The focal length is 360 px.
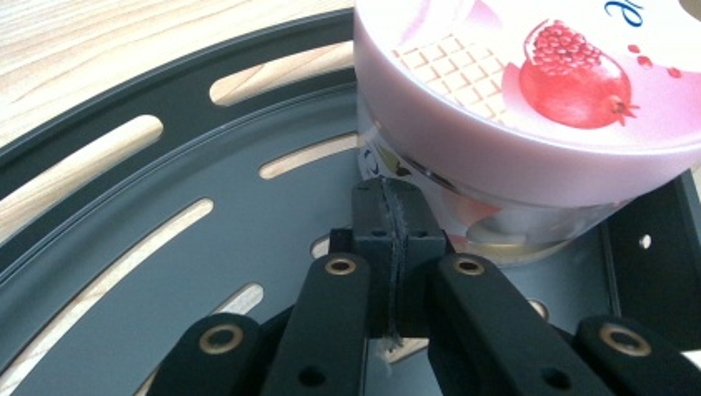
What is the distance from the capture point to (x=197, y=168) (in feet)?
0.48

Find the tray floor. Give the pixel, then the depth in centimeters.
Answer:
[165, 255], 13.0 centimeters

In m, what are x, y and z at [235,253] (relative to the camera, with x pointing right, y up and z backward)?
(-0.041, -0.020, -0.130)

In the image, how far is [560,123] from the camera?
68 millimetres

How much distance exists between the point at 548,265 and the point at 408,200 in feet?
0.23

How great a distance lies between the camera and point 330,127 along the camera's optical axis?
0.509 ft

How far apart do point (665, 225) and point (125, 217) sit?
17.8 cm

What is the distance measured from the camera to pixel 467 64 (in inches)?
2.96

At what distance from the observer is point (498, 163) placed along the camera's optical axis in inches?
2.89

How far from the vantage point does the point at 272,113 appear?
6.17 inches

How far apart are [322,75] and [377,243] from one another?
0.10 m

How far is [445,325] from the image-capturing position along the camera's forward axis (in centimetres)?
6.8

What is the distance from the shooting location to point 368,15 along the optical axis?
0.269 feet

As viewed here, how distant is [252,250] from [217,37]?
0.397ft

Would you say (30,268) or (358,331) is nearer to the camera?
(358,331)

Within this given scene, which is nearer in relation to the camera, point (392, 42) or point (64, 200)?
point (392, 42)

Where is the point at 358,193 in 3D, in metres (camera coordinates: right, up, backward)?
(0.002, 0.001, -0.094)

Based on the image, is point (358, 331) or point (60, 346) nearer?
point (358, 331)
